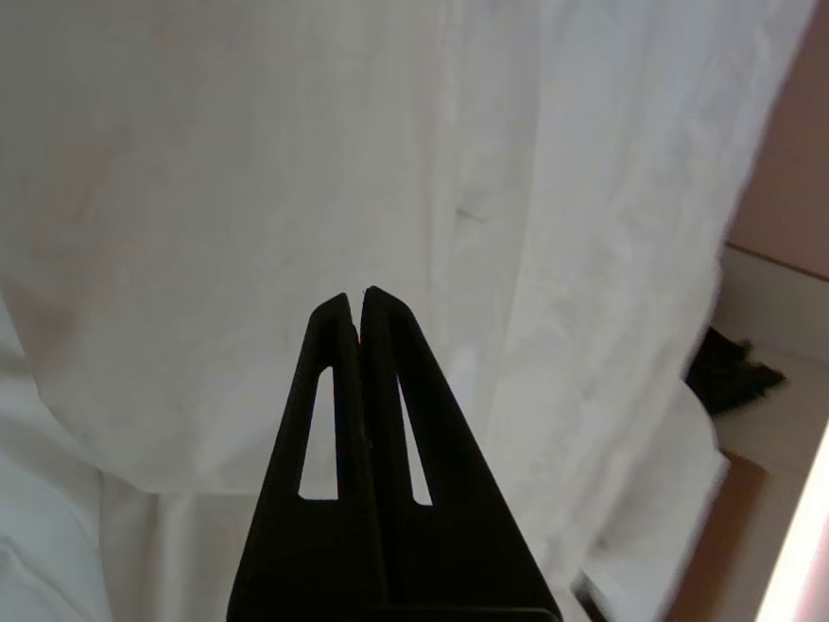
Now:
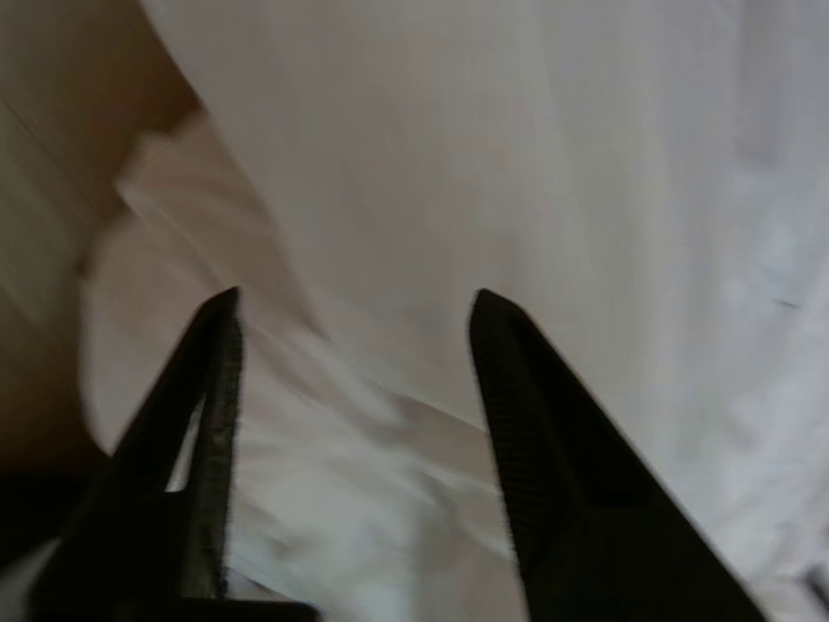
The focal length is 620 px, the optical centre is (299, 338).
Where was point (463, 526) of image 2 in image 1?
[109, 516]
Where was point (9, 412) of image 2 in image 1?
out of view
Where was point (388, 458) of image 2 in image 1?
out of view
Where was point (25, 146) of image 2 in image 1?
out of view
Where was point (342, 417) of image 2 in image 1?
out of view
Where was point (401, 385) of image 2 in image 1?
out of view
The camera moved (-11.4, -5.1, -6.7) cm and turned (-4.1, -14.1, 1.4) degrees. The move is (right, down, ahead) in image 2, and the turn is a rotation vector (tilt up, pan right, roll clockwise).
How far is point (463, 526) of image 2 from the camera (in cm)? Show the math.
Match in image 1: (109, 516)
Lens distortion: small
Without the rotation = (109, 516) rotated by (4.1, 14.1, -1.4) degrees = (273, 465)
Parallax in x = 273 − 463 = -190 px
Pixels from centre = 273 − 299 = -26 px
Depth = (focal length × move right − pixels from centre × move ahead) / parallax = (620 × (-11.4) − (-26) × (-6.7)) / (-190) = (-7068 − 174.2) / (-190) = -7242.2 / (-190) = 38.1 cm
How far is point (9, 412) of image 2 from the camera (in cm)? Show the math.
Match in image 1: out of view, so can't triangulate
Depth ≈ 78.8 cm
